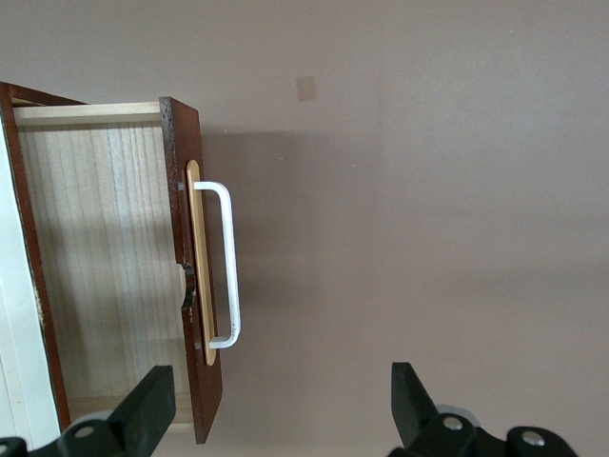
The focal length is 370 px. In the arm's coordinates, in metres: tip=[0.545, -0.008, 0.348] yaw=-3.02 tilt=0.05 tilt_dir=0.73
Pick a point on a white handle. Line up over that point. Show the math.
White handle: pixel (219, 342)
Where the gripper would land: (307, 222)
Offset right in the picture ~ -0.083 m
Offset up in the picture ~ -0.095 m
Picture right, in the arm's axes = (cos(yaw), sin(yaw)) = (cos(-3.02), sin(-3.02)) = (-0.993, -0.121)
Picture up, in the arm's axes = (-sin(yaw), cos(yaw)) = (0.121, -0.993)
Move = offset right * picture right + offset up * picture up = -0.083 * (-0.993, -0.121) + (-0.095) * (0.121, -0.993) = (0.071, 0.104) m
Target = tip + move = (0.545, -0.008) + (0.071, 0.104) = (0.616, 0.096) m
Distance to move = sqrt(0.071**2 + 0.104**2) = 0.126 m
Lined up before moving (within 0.02 m)? 0.126 >= 0.02, so no
